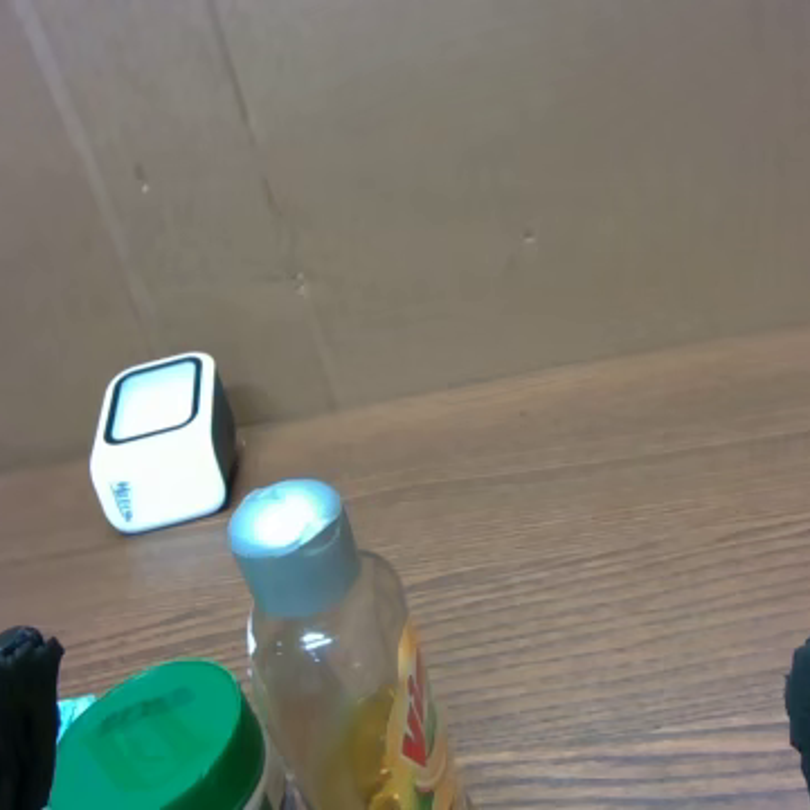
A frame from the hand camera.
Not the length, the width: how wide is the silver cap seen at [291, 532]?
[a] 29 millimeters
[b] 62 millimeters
a

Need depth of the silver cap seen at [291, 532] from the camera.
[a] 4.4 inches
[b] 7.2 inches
b

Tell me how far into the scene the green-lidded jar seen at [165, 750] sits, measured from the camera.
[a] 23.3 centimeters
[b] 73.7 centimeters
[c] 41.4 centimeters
a

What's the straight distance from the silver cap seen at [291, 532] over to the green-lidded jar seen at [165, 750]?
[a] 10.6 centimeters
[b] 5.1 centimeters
a

